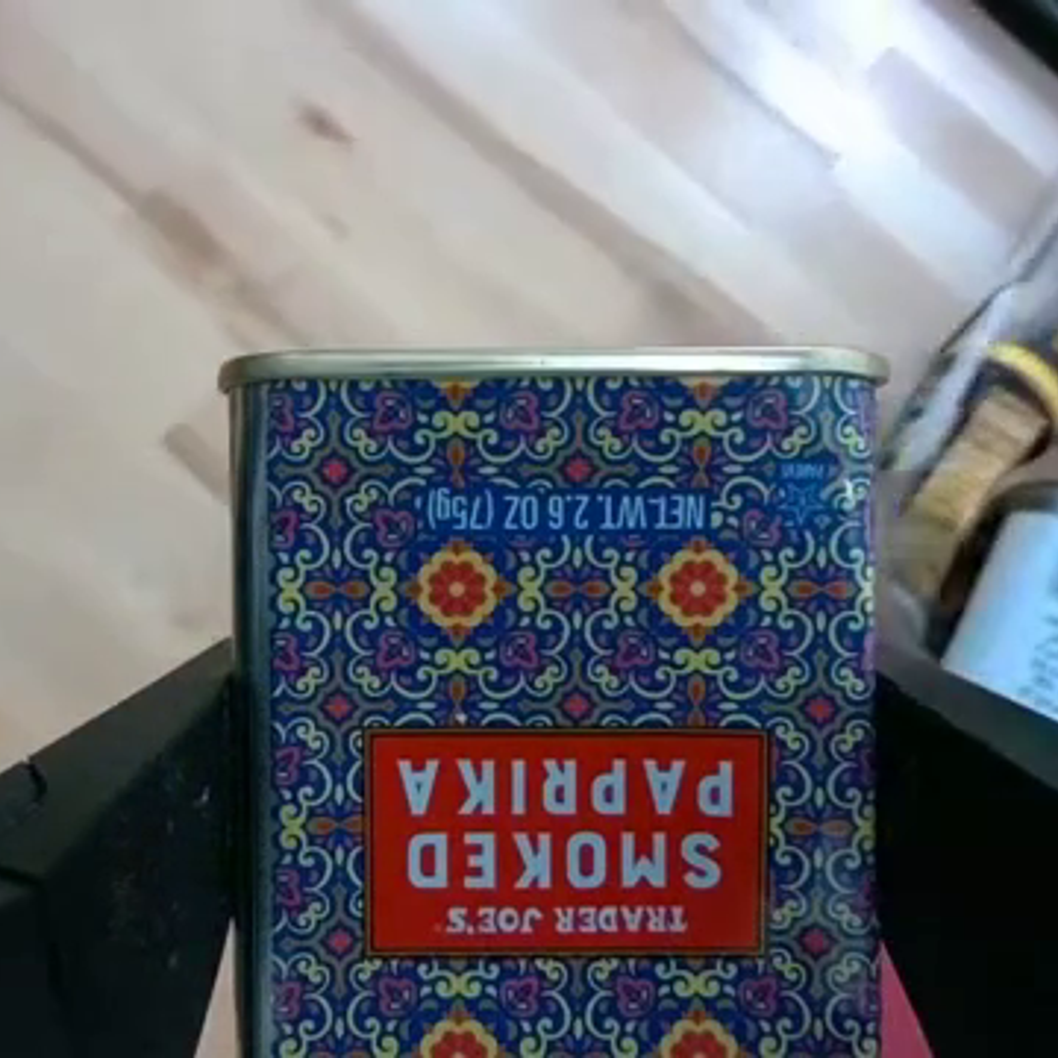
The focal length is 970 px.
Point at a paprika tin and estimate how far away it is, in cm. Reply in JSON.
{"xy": [553, 706], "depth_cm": 8.9}
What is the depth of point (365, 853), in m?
0.089
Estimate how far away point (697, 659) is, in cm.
8.9
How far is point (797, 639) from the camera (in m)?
0.089
